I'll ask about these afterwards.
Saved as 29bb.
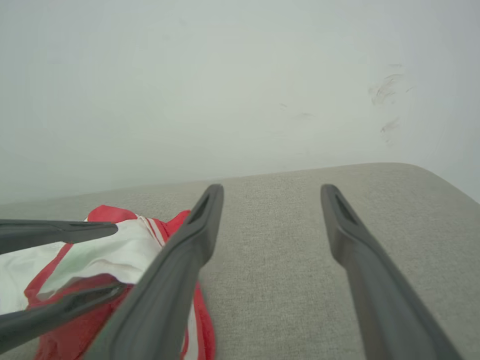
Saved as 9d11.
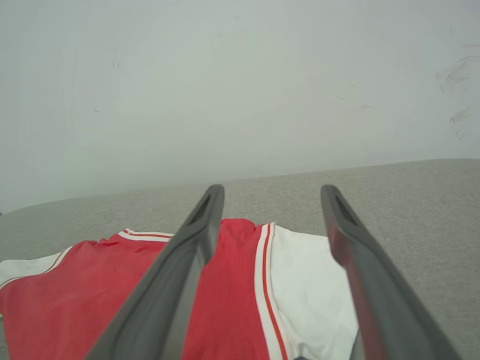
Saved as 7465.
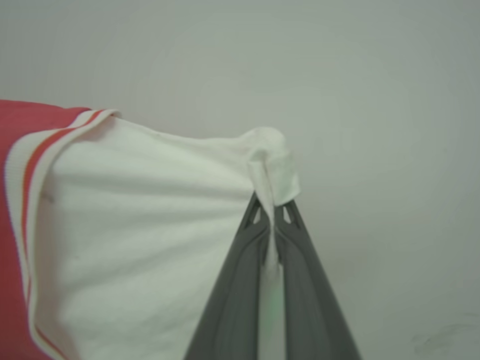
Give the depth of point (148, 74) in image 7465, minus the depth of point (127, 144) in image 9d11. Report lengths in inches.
-17.9 inches
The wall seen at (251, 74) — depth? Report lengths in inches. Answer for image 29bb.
Approximately 21.3 inches
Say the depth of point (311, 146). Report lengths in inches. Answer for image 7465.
Approximately 9.3 inches
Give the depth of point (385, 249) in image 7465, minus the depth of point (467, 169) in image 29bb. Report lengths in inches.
-13.4 inches
